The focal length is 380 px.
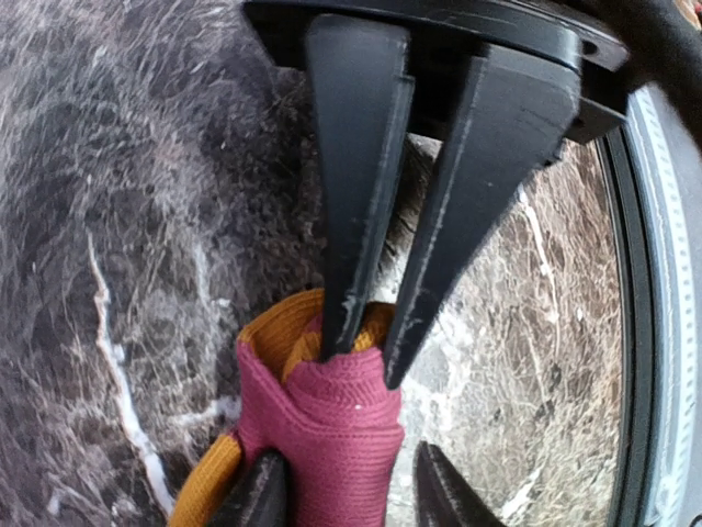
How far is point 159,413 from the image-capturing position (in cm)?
9.6

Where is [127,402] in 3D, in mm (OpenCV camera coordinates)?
(-63, 40, 93)

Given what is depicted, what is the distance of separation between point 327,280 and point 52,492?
0.112m

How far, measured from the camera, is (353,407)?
7.8 centimetres

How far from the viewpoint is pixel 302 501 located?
0.261 ft

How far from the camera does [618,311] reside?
166 mm

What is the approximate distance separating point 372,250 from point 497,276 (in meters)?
0.087

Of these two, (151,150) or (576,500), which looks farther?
(576,500)

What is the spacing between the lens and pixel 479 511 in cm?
6.5

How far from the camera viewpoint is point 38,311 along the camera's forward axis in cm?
8.8

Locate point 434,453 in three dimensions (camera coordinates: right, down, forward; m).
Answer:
(0.023, 0.047, 0.084)

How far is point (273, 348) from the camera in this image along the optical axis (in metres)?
0.097

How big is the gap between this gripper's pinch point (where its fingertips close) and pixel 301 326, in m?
0.040

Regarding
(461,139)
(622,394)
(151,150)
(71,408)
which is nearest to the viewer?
(461,139)

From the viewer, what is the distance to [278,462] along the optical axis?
0.079m

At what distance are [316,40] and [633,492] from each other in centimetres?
27.9

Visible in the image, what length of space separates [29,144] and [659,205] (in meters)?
0.347

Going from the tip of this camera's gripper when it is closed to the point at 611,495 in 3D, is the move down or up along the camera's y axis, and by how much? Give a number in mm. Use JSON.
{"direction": "down", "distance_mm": 78}

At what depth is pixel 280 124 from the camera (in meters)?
0.123

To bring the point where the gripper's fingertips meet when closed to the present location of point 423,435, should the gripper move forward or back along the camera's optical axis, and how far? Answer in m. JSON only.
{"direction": "forward", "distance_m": 0.028}

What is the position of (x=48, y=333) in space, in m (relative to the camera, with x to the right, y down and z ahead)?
(-0.088, 0.021, 0.088)

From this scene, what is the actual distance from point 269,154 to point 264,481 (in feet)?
0.317

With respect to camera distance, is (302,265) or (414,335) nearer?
(414,335)

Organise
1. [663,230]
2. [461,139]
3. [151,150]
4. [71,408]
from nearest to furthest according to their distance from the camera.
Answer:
[461,139], [71,408], [151,150], [663,230]

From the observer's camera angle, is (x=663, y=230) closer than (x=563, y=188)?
No

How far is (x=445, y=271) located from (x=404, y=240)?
5.9 cm

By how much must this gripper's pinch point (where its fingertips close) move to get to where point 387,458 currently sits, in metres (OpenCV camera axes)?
(0.008, -0.008, -0.012)
